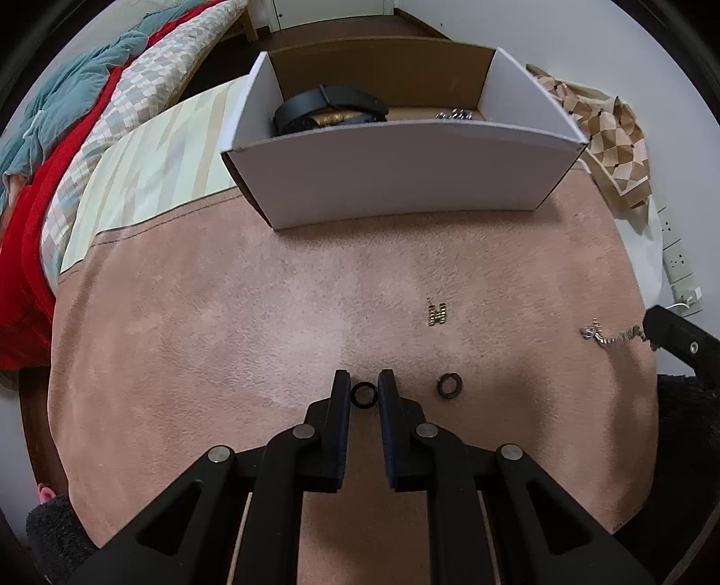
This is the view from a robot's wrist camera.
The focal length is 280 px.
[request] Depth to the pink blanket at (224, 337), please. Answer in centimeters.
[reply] 14
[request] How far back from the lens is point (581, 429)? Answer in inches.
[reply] 5
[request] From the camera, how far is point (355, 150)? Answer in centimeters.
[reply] 10
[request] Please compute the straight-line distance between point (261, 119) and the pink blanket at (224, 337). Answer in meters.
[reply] 0.13
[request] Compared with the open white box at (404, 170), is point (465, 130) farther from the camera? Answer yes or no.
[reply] No
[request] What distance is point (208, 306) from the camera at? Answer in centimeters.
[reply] 15
